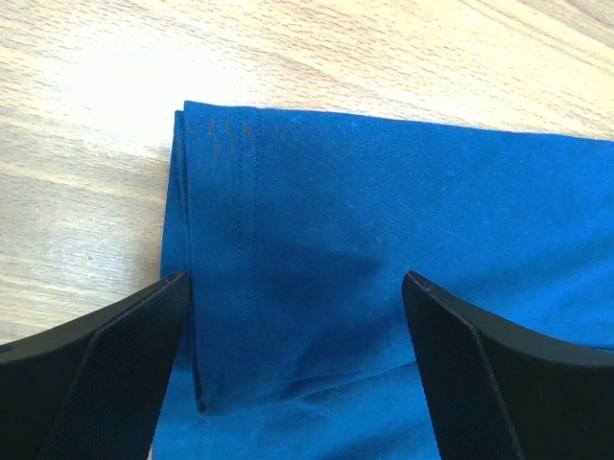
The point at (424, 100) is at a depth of one hundred sixty millimetres.
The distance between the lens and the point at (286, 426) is one hundred seventy-one millimetres.
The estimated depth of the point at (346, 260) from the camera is one hundred sixty-two millimetres.
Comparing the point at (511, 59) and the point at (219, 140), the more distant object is the point at (511, 59).
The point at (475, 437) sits eighty-five millimetres from the camera.
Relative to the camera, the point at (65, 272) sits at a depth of one hundred forty-four millimetres.
